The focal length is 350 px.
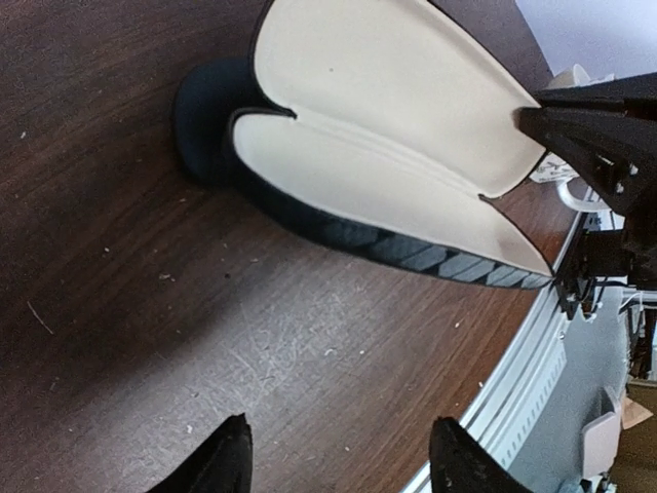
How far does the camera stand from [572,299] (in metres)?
0.36

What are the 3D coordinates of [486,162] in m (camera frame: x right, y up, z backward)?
(0.078, 0.050, -0.166)

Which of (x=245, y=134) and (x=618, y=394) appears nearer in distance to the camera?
(x=245, y=134)

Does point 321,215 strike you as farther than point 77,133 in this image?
No

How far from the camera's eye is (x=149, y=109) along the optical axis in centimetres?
13.9

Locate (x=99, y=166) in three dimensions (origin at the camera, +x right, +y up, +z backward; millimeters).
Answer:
(-108, 41, -128)

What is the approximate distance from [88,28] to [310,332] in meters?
0.20

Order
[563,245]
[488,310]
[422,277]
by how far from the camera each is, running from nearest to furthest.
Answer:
[422,277]
[488,310]
[563,245]

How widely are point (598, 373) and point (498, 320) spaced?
394 millimetres

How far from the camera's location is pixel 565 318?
14.03 inches

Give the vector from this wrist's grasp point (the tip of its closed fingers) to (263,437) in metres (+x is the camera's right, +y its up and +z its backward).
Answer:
(-0.041, -0.043, -0.072)

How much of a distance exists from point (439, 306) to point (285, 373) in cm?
12.0

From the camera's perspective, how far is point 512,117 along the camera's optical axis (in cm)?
14.7

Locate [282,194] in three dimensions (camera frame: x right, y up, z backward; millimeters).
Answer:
(-11, 13, -71)

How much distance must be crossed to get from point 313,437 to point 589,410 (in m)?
0.54

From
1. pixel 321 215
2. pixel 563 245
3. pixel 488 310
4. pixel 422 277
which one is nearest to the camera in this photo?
pixel 321 215

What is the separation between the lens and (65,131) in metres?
0.12

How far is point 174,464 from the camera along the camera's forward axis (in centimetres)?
13.9

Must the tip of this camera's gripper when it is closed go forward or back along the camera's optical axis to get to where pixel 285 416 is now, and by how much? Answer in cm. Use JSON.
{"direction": "forward", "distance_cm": 7.9}

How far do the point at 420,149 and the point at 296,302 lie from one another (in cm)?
9.8

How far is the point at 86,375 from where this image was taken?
121 mm

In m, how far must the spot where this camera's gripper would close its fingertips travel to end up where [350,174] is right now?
0.09

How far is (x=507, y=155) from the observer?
165mm

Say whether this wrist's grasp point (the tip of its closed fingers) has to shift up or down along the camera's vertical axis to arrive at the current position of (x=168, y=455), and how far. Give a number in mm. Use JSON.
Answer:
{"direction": "down", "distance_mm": 45}

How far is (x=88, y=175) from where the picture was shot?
125 millimetres

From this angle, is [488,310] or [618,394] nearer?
[488,310]

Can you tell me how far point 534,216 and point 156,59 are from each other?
353mm
